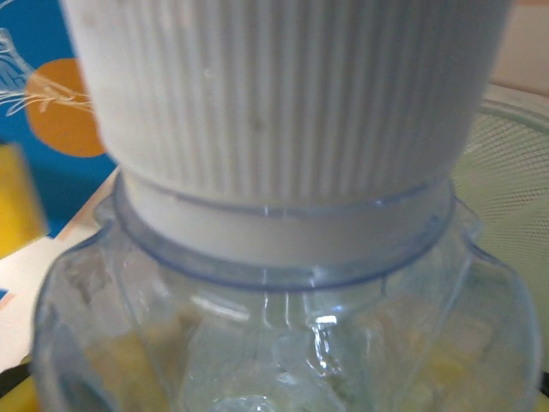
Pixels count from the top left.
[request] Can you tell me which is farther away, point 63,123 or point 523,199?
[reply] Point 63,123.
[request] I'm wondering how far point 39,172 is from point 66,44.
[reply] 8.1in.
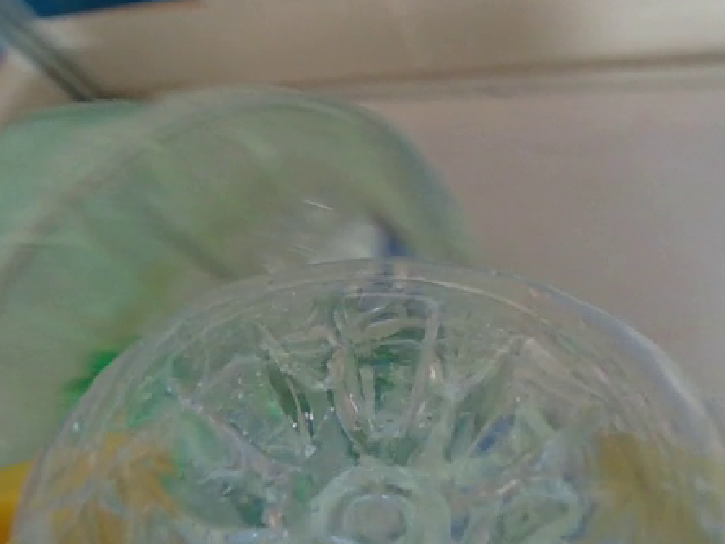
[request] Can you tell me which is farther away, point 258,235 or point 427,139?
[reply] Point 427,139.
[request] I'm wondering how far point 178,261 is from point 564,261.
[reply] 11.8in.
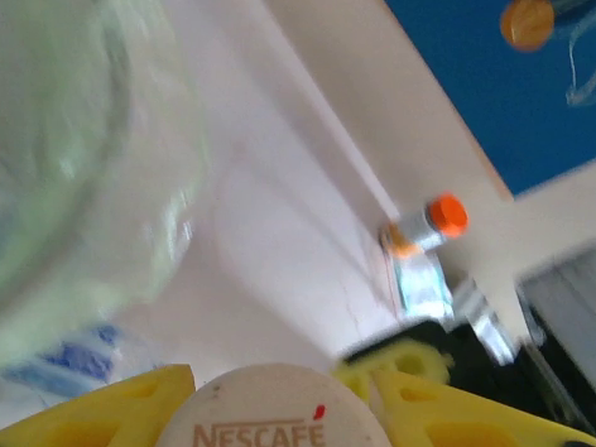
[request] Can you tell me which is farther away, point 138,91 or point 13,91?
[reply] Point 13,91.
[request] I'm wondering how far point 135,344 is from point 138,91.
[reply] 12.0in.
